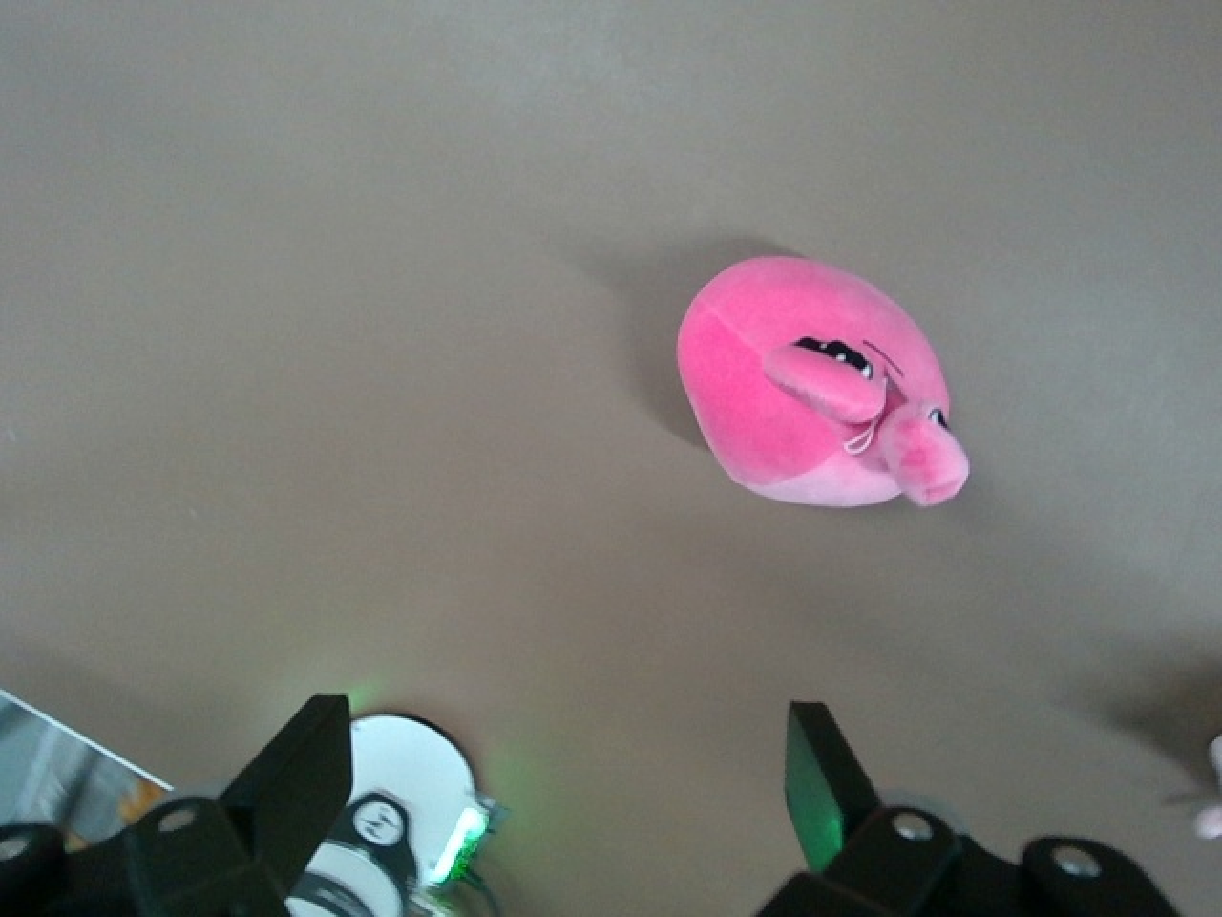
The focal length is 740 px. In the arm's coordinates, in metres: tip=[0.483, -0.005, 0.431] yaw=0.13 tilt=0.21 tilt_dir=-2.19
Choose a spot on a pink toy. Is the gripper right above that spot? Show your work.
Pink toy: at (812, 377)
Where the gripper would land: (681, 417)
Error right in the image ≈ 0.074 m
Error up in the image ≈ 0.053 m
Image right, in the arm's axes = (cos(yaw), sin(yaw)) = (cos(0.13), sin(0.13)) = (0.992, 0.130)
Image up, in the arm's axes = (-sin(yaw), cos(yaw)) = (-0.130, 0.992)
Move = error right · image right + error up · image up = 0.074 · (0.992, 0.130) + 0.053 · (-0.130, 0.992) = (0.067, 0.062) m
Goal = tip + move = (0.483, -0.005) + (0.067, 0.062) = (0.550, 0.057) m
Length of the move = √(0.067² + 0.062²) = 0.091 m
Lined up (within 0.02 m)? 0.091 ≥ 0.02, so no
